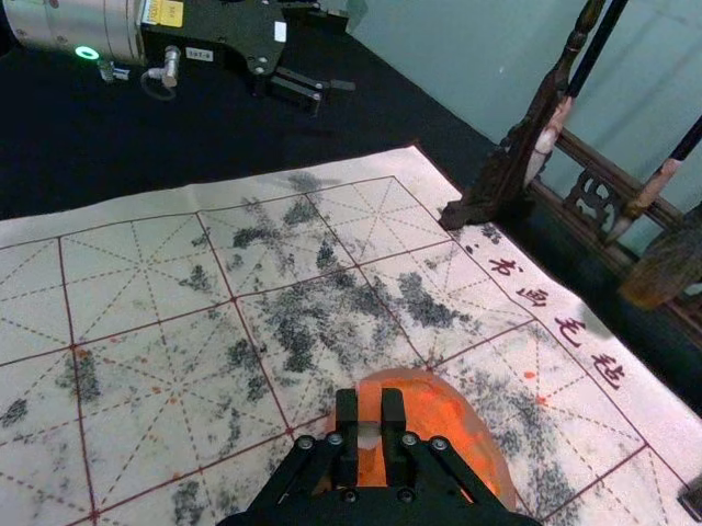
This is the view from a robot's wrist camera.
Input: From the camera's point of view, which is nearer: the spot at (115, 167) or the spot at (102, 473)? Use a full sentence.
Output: Between the spot at (115, 167) and the spot at (102, 473), the one more in the foreground is the spot at (102, 473).
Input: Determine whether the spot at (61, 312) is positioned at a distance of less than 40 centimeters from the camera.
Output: yes
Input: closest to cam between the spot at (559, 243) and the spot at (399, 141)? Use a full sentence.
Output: The spot at (559, 243) and the spot at (399, 141) differ in depth, and the closer of them is the spot at (559, 243).
